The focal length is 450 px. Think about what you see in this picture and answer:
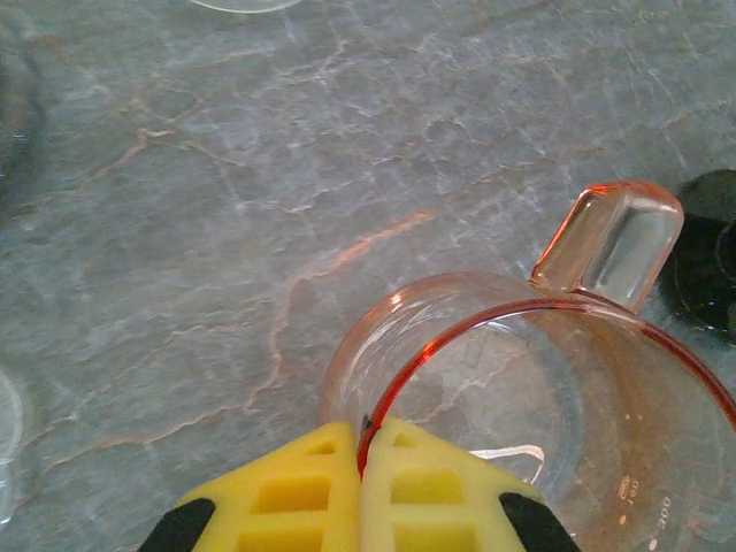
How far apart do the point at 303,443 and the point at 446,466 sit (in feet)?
0.083

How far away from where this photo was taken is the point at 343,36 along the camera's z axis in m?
0.229

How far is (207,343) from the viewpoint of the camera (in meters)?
0.192

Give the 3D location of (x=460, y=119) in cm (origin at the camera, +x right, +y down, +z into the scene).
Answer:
(5.1, -8.2, 23.4)

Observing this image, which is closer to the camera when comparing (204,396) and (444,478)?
(444,478)

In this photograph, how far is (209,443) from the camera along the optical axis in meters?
0.186

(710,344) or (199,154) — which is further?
(710,344)

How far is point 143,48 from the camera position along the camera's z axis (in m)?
0.208

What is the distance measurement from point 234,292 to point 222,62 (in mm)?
111

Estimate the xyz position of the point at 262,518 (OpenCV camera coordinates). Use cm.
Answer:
(-1.3, 3.2, 5.9)

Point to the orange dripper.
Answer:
[541, 392]

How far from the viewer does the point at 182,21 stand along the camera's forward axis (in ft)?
0.702

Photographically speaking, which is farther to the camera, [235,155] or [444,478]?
[235,155]

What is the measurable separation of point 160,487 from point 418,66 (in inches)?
9.05

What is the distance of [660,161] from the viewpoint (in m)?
0.255

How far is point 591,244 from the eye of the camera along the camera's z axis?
108 mm

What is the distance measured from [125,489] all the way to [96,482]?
0.038ft

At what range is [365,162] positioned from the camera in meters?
0.220
